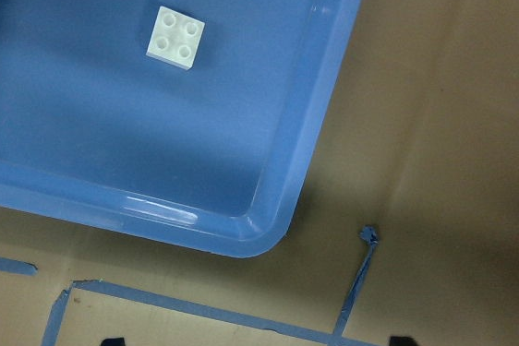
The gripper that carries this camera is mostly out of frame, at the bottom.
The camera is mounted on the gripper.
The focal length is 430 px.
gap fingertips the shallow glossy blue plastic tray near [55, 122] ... 219 mm
